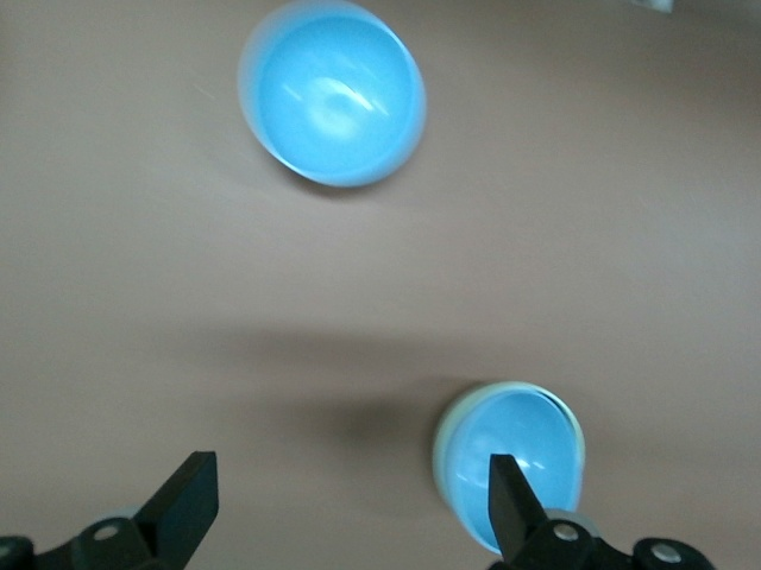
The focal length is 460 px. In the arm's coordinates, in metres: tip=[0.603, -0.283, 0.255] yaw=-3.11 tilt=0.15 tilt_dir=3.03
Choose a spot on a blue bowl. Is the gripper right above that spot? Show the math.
Blue bowl: at (523, 438)
Where the gripper would land: (329, 327)
Offset right in the image ≈ 0.184 m
Offset up in the image ≈ -0.117 m
Image right, in the arm's axes = (cos(yaw), sin(yaw)) = (cos(-3.11), sin(-3.11)) = (-1.000, -0.032)
Image up, in the arm's axes = (-sin(yaw), cos(yaw)) = (0.032, -1.000)
Move = offset right · image right + offset up · image up = 0.184 · (-1.000, -0.032) + (-0.117) · (0.032, -1.000) = (-0.188, 0.111) m
Goal = tip + move = (0.603, -0.283) + (-0.188, 0.111) = (0.415, -0.172) m
Length of the move = √((-0.188)² + 0.111²) = 0.218 m
Lined up (within 0.02 m)? 0.218 ≥ 0.02, so no
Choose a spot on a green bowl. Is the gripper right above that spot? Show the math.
Green bowl: at (441, 448)
Where the gripper would land: (329, 327)
Offset right in the image ≈ 0.091 m
Offset up in the image ≈ -0.100 m
Image right, in the arm's axes = (cos(yaw), sin(yaw)) = (cos(-3.11), sin(-3.11)) = (-1.000, -0.032)
Image up, in the arm's axes = (-sin(yaw), cos(yaw)) = (0.032, -1.000)
Move = offset right · image right + offset up · image up = 0.091 · (-1.000, -0.032) + (-0.100) · (0.032, -1.000) = (-0.094, 0.097) m
Goal = tip + move = (0.603, -0.283) + (-0.094, 0.097) = (0.509, -0.186) m
Length of the move = √((-0.094)² + 0.097²) = 0.135 m
Lined up (within 0.02 m)? 0.135 ≥ 0.02, so no
